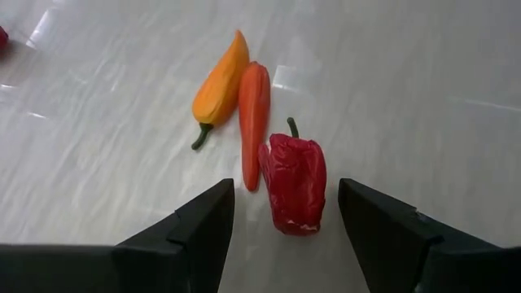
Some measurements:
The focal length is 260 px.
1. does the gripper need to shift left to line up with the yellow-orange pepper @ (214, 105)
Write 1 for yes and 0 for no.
1
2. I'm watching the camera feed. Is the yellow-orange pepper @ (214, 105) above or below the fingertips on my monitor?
Above.
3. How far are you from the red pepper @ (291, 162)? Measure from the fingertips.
22 millimetres.
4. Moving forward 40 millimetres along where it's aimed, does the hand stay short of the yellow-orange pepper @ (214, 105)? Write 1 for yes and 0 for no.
0
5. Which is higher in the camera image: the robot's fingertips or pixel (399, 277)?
The robot's fingertips.
